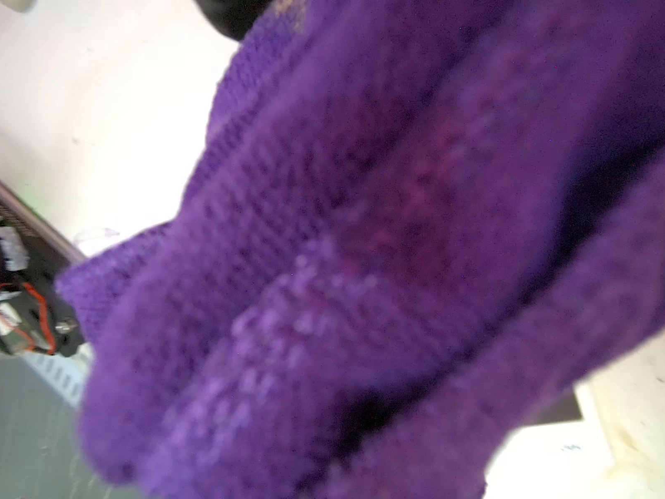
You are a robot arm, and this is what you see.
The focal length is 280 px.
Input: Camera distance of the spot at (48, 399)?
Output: 25.0 cm from the camera.
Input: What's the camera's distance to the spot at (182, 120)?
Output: It's about 18.2 cm away.
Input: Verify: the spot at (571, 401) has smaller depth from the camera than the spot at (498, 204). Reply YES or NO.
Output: NO
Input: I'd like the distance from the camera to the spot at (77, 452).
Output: Its depth is about 25.1 cm.
